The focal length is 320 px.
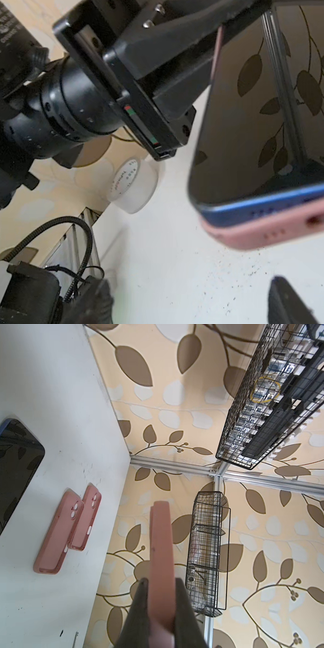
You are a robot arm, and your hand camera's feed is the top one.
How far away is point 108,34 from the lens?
7.08 inches

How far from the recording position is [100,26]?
178 millimetres

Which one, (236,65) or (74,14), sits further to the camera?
(74,14)

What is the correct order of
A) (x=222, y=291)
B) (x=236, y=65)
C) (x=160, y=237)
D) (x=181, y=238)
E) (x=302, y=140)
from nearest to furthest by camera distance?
1. (x=302, y=140)
2. (x=236, y=65)
3. (x=222, y=291)
4. (x=181, y=238)
5. (x=160, y=237)

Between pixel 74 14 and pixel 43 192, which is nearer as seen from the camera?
pixel 74 14

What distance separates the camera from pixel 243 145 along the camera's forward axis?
0.281ft

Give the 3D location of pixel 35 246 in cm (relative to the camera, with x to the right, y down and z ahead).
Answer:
(-28.0, 16.9, 77.7)

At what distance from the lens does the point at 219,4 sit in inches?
5.96

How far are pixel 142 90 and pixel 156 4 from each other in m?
0.054

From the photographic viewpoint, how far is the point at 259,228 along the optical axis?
74 mm

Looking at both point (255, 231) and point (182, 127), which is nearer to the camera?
point (255, 231)

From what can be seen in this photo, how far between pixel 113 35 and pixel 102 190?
62.8 centimetres

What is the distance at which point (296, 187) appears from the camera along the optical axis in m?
0.067

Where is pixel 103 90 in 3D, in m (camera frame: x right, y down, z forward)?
(-0.033, -0.039, 0.184)

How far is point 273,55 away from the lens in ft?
0.350

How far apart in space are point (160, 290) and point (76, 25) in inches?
14.61

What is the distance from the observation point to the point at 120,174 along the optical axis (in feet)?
2.106

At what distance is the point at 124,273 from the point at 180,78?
425 mm

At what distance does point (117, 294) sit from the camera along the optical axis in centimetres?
52.6

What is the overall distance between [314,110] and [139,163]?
21.23 inches

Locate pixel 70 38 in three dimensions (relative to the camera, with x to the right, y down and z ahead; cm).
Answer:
(-4.8, -6.3, 16.9)

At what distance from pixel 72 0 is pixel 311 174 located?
0.675m

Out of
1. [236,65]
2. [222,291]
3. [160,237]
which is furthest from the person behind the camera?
[160,237]
